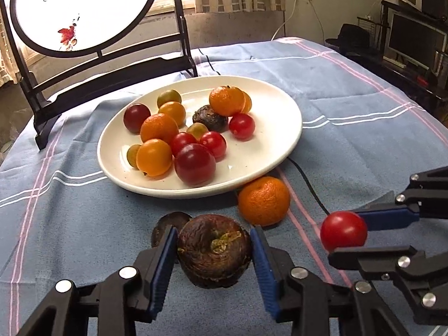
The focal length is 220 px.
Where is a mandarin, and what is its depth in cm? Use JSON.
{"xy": [264, 200], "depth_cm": 16.5}
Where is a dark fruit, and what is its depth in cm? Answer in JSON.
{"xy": [214, 250], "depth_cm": 10.6}
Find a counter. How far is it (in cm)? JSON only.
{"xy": [73, 228], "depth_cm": 19.7}
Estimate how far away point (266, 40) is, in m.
1.010
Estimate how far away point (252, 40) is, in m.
1.008
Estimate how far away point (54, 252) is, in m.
0.168
